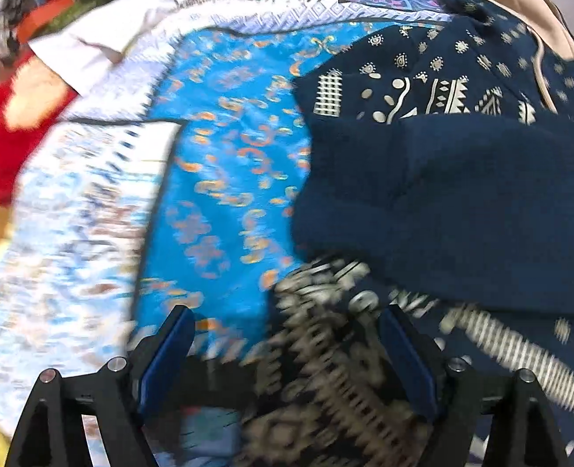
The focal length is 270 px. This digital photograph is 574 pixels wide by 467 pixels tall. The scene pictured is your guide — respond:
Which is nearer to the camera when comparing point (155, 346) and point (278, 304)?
point (155, 346)

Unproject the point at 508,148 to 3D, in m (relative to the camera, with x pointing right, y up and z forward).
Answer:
(0.112, 0.043, 0.097)

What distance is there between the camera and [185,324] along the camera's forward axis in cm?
9.7

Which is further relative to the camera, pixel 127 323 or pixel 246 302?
pixel 246 302

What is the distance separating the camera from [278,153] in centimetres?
16.5

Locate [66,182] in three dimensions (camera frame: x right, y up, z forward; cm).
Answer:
(-13.0, 3.0, 11.8)

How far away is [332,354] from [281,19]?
10.59 inches

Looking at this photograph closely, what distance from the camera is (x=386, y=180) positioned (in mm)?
134

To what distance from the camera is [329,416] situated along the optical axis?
106mm

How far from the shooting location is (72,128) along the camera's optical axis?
0.459ft

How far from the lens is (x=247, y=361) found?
12.8cm

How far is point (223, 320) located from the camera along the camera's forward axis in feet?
0.435

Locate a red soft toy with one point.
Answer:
(8, 129)

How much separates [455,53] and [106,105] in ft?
0.862

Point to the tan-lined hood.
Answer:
(520,1)

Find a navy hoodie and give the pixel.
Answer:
(485, 200)

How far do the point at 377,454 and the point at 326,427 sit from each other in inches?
1.25

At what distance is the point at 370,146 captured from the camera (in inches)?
5.41

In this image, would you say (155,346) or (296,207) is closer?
(155,346)

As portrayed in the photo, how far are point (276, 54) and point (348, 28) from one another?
6.4cm
